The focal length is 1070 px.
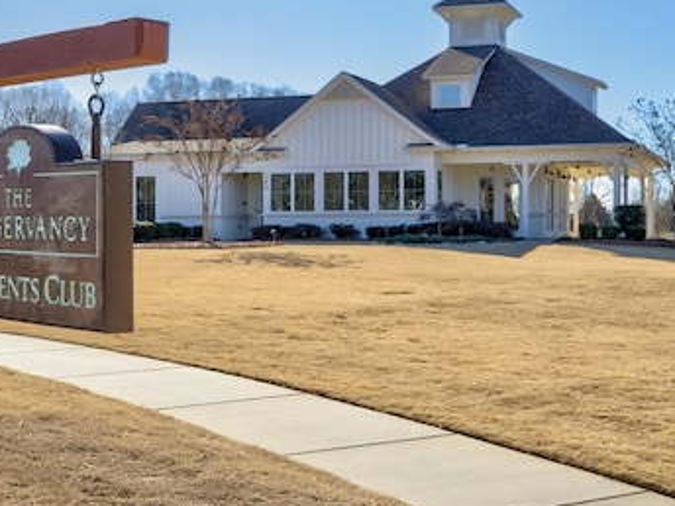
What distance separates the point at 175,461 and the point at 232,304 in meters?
9.14

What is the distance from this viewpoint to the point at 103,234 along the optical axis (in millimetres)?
3519

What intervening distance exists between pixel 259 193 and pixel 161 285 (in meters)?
20.2

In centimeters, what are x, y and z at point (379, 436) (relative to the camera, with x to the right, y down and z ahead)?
(28, 124, 732)

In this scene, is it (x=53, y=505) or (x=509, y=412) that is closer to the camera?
(x=53, y=505)

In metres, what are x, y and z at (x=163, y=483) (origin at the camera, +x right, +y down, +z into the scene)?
(-0.96, 1.27, 5.85)

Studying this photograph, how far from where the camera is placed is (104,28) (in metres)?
3.45

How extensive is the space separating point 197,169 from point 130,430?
27775 millimetres

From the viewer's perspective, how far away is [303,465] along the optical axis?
641cm

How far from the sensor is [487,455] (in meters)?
6.85

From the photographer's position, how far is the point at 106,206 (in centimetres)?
352

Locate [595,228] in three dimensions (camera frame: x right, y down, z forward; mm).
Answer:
(8288, -803, 35195)

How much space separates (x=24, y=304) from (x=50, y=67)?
85 cm

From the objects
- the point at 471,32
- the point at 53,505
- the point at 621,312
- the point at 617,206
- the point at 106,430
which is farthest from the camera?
the point at 471,32

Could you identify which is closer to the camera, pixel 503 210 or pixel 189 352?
pixel 189 352

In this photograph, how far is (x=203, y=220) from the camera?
114 feet

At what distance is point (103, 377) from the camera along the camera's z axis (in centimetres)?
935

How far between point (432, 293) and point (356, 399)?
8.25m

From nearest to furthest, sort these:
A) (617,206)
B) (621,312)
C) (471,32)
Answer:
1. (621,312)
2. (617,206)
3. (471,32)

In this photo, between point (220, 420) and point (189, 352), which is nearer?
point (220, 420)

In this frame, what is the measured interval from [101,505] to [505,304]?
393 inches

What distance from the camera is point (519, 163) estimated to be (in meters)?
34.3

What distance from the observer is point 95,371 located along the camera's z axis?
31.7ft
